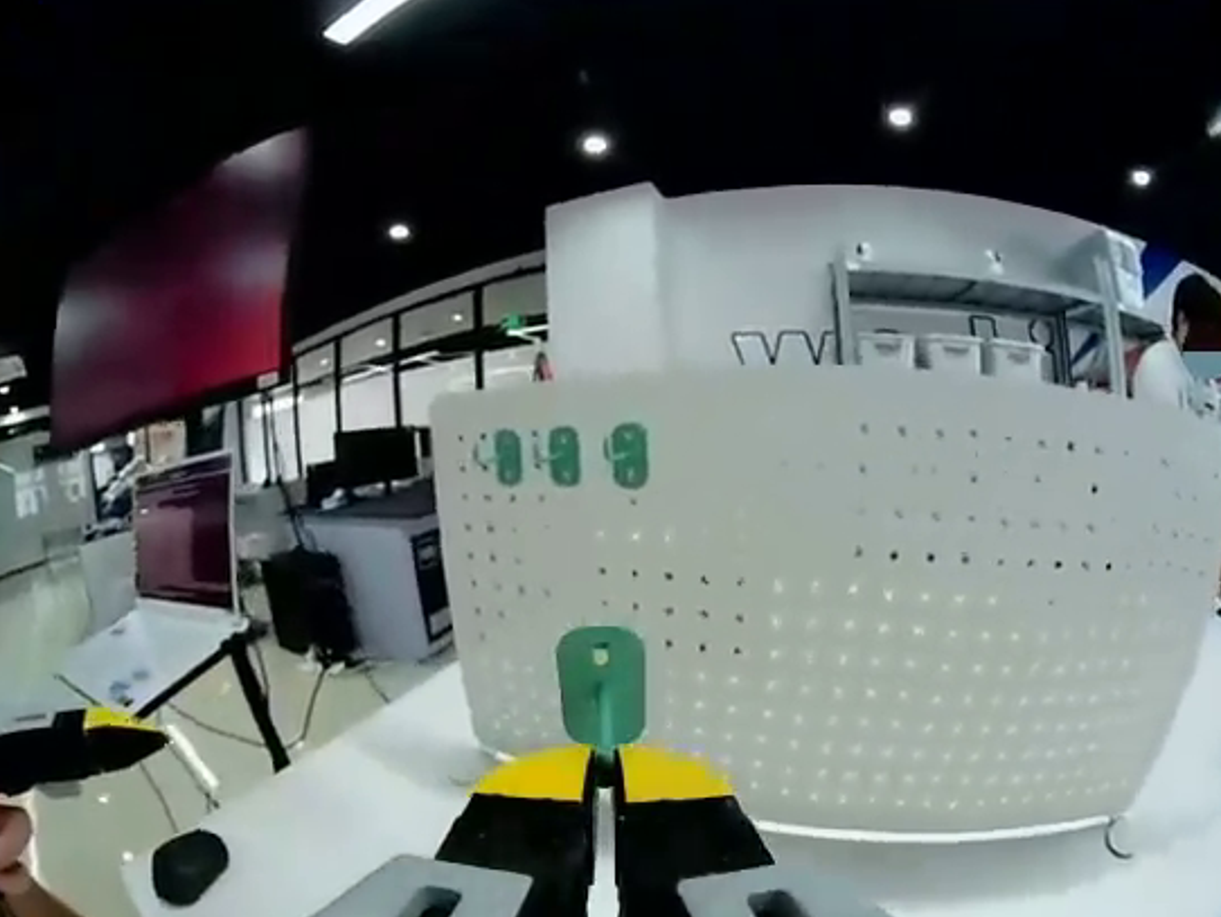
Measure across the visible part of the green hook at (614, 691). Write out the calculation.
True size ≈ 2.5 cm
Opposite edges: (562, 691), (645, 691)
Size in pixels = 645 − 562 = 83 px
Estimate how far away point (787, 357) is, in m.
2.402
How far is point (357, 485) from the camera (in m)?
2.595
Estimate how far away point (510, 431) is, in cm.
36.5
